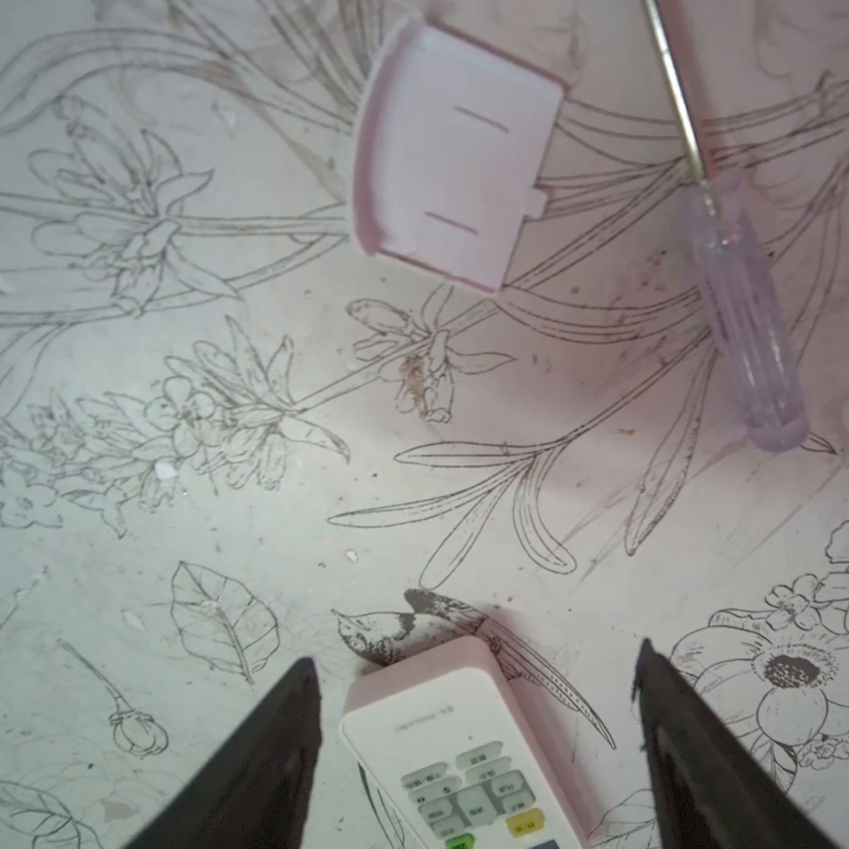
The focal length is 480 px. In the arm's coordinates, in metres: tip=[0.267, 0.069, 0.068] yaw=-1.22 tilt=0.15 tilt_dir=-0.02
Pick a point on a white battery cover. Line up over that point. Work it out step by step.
White battery cover: at (450, 161)
Going straight down, the gripper lands at: (462, 516)
Error right in the picture ~ -0.002 m
Error up in the picture ~ 0.096 m
Picture right, in the arm's axes = (cos(yaw), sin(yaw)) = (cos(-1.22), sin(-1.22)) = (0.344, -0.939)
Picture up, in the arm's axes = (-sin(yaw), cos(yaw)) = (0.939, 0.344)
Move = error right * picture right + error up * picture up = -0.002 * (0.344, -0.939) + 0.096 * (0.939, 0.344) = (0.089, 0.035) m
Goal = tip + move = (0.267, 0.069) + (0.089, 0.035) = (0.356, 0.104) m
Distance to move = sqrt(0.089**2 + 0.035**2) = 0.096 m
Already lined up (within 0.02 m)? 0.096 >= 0.02, so no
